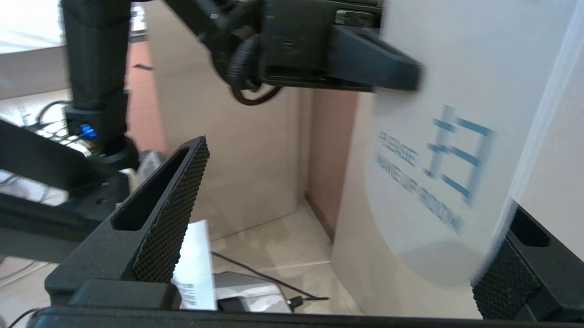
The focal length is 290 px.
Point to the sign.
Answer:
(447, 136)

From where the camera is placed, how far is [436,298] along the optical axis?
1.832ft

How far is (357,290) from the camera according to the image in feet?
2.83

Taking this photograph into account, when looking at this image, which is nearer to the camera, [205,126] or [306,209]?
[205,126]

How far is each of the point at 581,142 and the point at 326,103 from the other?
0.64 metres

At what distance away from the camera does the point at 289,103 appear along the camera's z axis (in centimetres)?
88.7

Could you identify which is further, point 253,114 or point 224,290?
point 253,114

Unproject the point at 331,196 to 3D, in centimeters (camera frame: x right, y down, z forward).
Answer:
(13.3, 10.1, 99.7)

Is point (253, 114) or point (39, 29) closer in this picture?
point (253, 114)

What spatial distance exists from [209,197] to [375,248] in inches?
21.18

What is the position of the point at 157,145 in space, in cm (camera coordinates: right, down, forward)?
(-37.4, -6.0, 81.1)

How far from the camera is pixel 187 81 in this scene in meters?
0.71

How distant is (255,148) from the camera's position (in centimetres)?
92.7

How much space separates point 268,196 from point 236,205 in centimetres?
12.5

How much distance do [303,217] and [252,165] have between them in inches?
12.47

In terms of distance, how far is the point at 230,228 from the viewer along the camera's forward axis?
108.5 cm

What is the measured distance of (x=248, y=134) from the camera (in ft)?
2.90

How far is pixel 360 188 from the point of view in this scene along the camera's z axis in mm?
688
